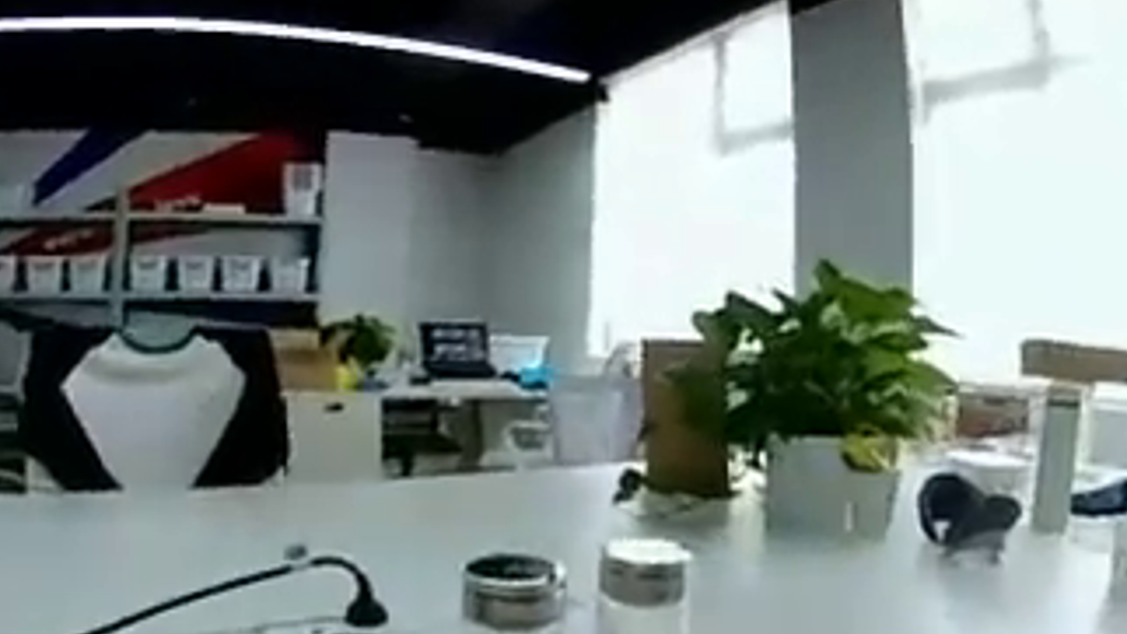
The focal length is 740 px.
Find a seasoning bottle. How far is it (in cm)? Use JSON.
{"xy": [516, 590], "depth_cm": 35.9}
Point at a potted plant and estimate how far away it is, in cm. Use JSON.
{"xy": [827, 387], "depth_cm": 90.3}
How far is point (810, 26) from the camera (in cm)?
272.5
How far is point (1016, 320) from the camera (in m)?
2.09
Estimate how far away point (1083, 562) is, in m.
0.75
